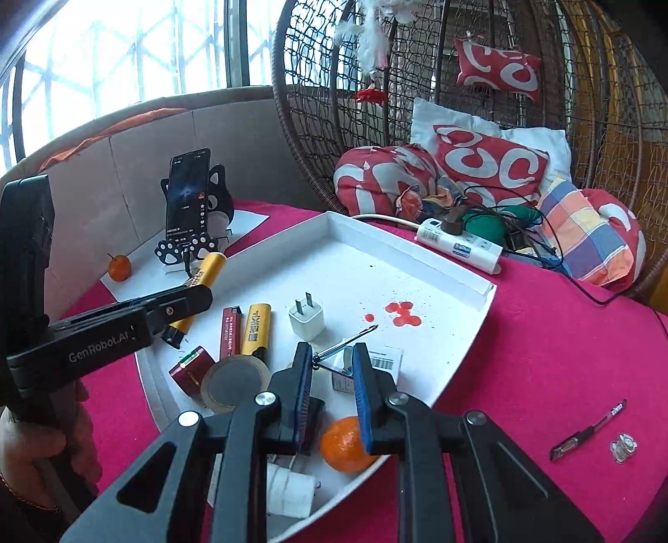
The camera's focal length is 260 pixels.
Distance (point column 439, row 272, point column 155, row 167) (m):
0.52
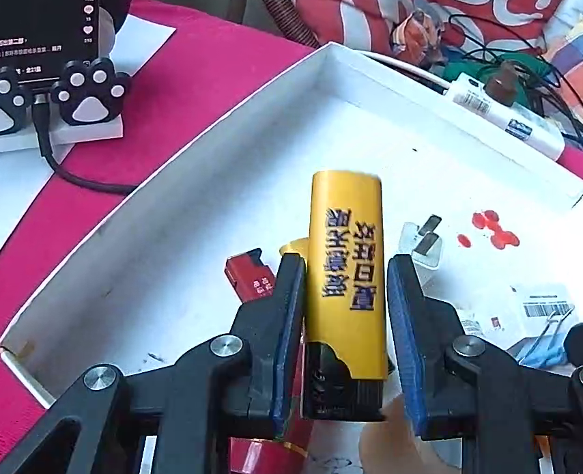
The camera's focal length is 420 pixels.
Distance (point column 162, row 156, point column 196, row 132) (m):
0.03
